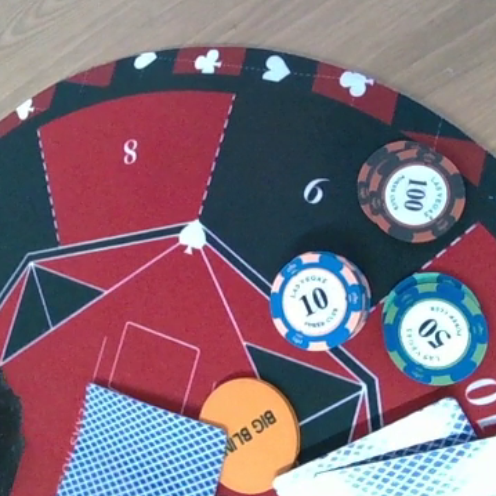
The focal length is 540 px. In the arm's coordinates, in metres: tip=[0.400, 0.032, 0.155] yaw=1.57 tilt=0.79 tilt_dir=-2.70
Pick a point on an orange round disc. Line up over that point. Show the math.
Orange round disc: at (254, 413)
Going straight down, the gripper lands at: (407, 364)
Offset right in the image: about -0.068 m
Offset up in the image: about -0.022 m
Image right, in the arm's axes = (cos(yaw), sin(yaw)) = (cos(1.57), sin(1.57)) = (0.001, 1.000)
Image up, in the arm's axes = (-sin(yaw), cos(yaw)) = (-1.000, 0.001)
Move = offset right * image right + offset up * image up = -0.068 * (0.001, 1.000) + (-0.022) * (-1.000, 0.001) = (0.022, -0.068) m
Goal = tip + move = (0.400, 0.032) + (0.022, -0.068) = (0.422, -0.036) m
Distance to move = sqrt(0.022^2 + (-0.068)^2) = 0.071 m
Lined up to begin with (within 0.02 m)? 0.071 >= 0.02, so no
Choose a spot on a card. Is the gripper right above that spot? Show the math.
Card: at (475, 489)
Going straight down, the gripper lands at: (407, 364)
Offset right in the image: about 0.023 m
Offset up in the image: about -0.045 m
Image right, in the arm's axes = (cos(yaw), sin(yaw)) = (cos(1.57), sin(1.57)) = (0.001, 1.000)
Image up, in the arm's axes = (-sin(yaw), cos(yaw)) = (-1.000, 0.001)
Move = offset right * image right + offset up * image up = 0.023 * (0.001, 1.000) + (-0.045) * (-1.000, 0.001) = (0.045, 0.023) m
Goal = tip + move = (0.400, 0.032) + (0.045, 0.023) = (0.445, 0.055) m
Distance to move = sqrt(0.045^2 + 0.023^2) = 0.051 m
Lined up (within 0.02 m)? 0.051 >= 0.02, so no
